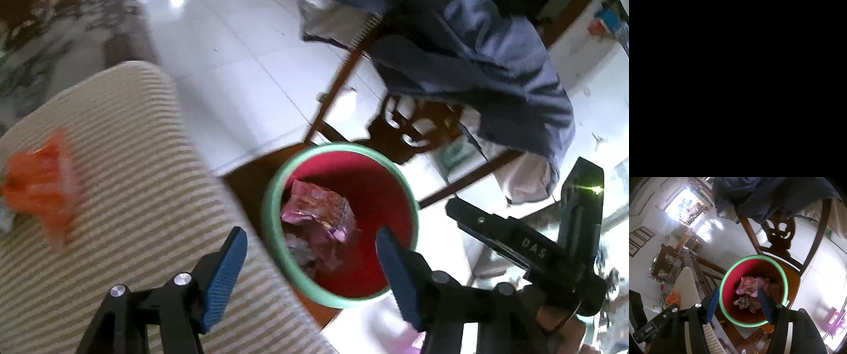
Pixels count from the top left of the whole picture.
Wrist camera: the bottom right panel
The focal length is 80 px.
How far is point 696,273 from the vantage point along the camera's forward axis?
15.02 inches

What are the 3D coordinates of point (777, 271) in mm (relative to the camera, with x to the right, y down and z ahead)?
(125, 10, 245)

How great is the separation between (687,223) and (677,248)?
3.471 meters

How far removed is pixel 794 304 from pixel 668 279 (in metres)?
1.227

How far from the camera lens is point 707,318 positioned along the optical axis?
65 mm

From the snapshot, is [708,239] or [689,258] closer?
[689,258]

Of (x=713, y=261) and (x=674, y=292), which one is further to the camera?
(x=713, y=261)

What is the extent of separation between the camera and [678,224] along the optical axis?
246.9 cm

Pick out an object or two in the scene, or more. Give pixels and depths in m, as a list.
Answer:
- crumpled grey paper ball (741,302): 0.329 m
- wooden chair (781,242): 0.334 m
- orange plastic bag (672,298): 0.312 m
- pink snack wrapper (750,284): 0.329 m

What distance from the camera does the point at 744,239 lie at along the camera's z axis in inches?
51.02

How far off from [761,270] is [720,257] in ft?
3.800

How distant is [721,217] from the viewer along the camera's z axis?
0.449 metres

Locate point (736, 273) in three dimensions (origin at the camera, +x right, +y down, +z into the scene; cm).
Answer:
(-0.8, 1.9, 35.3)

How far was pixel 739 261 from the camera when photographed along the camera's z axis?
32.2 cm

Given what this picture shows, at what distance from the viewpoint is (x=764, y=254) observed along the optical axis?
0.585 meters

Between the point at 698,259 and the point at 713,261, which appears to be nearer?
the point at 698,259

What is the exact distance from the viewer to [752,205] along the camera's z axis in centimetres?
20.2

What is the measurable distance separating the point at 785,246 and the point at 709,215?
3.654m
